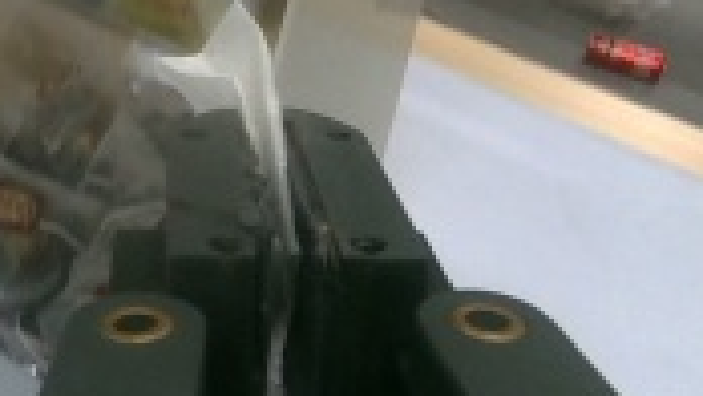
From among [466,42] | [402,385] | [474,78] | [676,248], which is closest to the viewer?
[402,385]

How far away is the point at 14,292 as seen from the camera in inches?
8.95

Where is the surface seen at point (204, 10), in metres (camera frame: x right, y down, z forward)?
(-0.032, -0.041, 0.189)

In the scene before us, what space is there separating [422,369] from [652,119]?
0.467 metres

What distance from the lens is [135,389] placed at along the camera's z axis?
2.38 inches

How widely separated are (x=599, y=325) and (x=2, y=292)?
22.7 centimetres

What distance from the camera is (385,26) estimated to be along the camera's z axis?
27.4 cm

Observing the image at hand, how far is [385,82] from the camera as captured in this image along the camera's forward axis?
298mm

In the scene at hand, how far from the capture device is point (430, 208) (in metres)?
0.389

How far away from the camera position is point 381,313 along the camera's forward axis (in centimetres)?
7.9

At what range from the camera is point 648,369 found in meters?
0.346

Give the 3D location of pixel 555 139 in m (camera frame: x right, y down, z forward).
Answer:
(0.094, -0.029, 0.444)

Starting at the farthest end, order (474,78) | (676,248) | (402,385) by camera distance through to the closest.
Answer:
(474,78), (676,248), (402,385)

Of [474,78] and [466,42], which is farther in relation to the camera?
[466,42]

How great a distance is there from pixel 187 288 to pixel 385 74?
8.77 inches

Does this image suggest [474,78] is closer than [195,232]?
No

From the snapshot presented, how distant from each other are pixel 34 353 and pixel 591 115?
0.360 metres

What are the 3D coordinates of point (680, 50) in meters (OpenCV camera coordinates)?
(0.652, -0.305, 1.922)

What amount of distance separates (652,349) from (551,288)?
0.131 feet

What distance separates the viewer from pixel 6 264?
0.237 meters

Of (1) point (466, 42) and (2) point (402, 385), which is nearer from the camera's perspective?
(2) point (402, 385)

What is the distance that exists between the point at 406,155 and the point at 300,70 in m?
0.186

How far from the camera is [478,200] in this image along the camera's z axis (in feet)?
1.312
